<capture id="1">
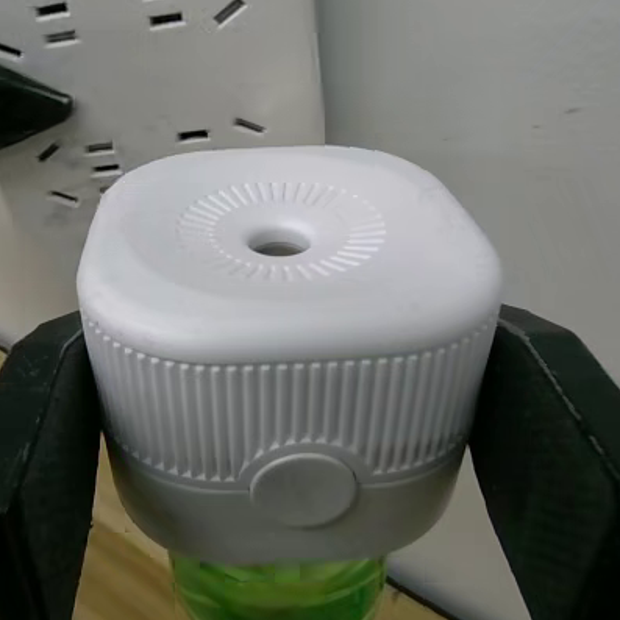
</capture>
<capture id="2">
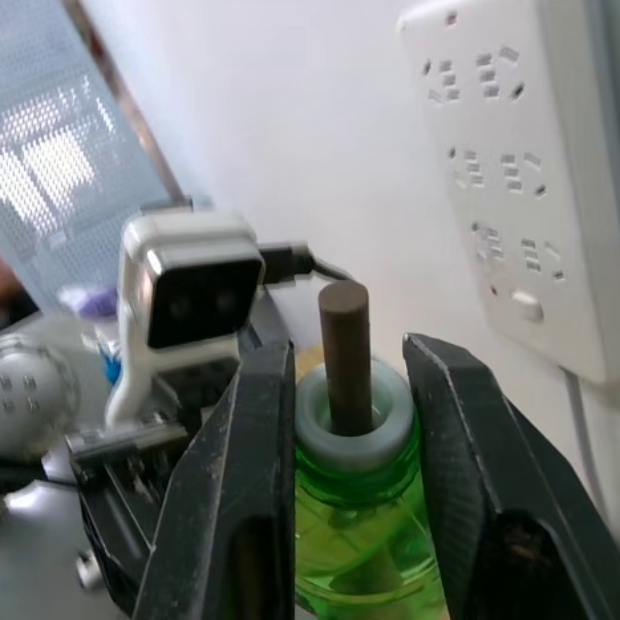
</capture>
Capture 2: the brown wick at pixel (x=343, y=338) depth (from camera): 3 in
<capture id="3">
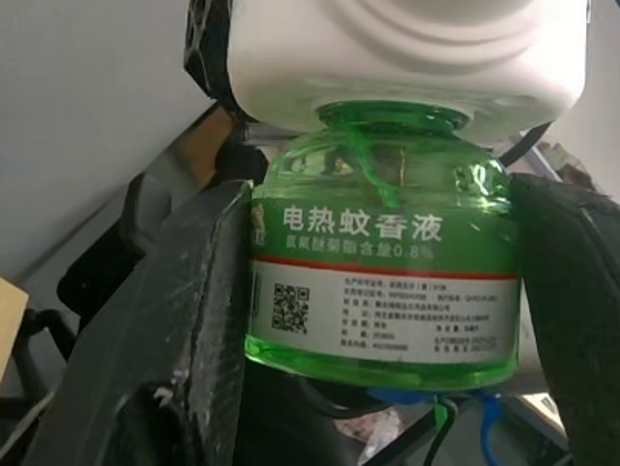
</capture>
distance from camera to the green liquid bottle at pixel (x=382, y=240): 3 in
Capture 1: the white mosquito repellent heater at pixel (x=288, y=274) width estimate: 2 in
